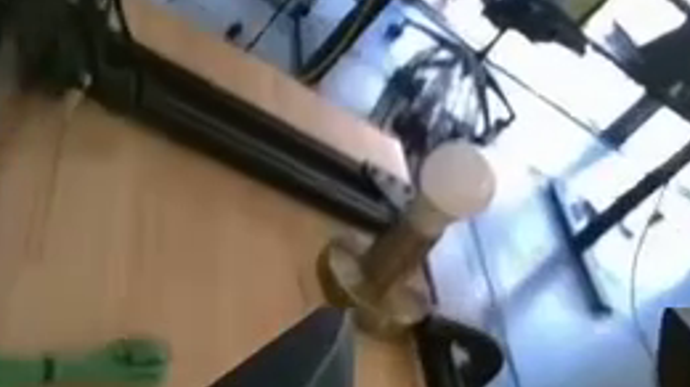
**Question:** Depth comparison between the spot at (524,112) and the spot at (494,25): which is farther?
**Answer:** Between the spot at (524,112) and the spot at (494,25), the object deeper in the scene is the spot at (524,112).

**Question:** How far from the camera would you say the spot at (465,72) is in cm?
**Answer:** The picture puts the spot at (465,72) at a depth of 343 cm.

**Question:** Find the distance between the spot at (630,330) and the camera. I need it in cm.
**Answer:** Relative to the camera, the spot at (630,330) sits at a depth of 324 cm.

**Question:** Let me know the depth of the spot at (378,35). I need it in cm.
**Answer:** The spot at (378,35) is at a depth of 336 cm.

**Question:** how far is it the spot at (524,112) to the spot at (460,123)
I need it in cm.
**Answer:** The actual distance between the spot at (524,112) and the spot at (460,123) is close to 89 cm.

